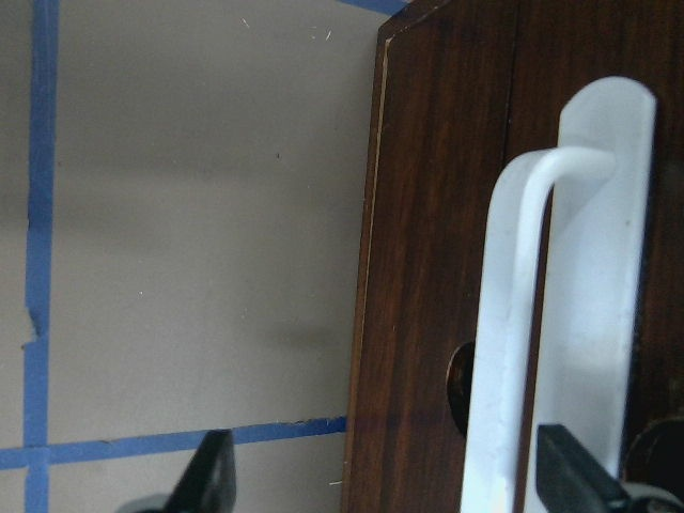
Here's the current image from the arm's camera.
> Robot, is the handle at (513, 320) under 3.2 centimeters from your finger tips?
No
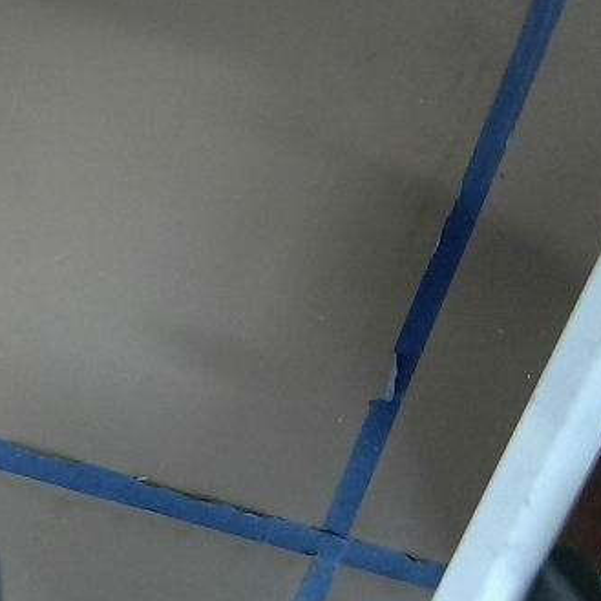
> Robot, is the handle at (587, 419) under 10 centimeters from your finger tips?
Yes
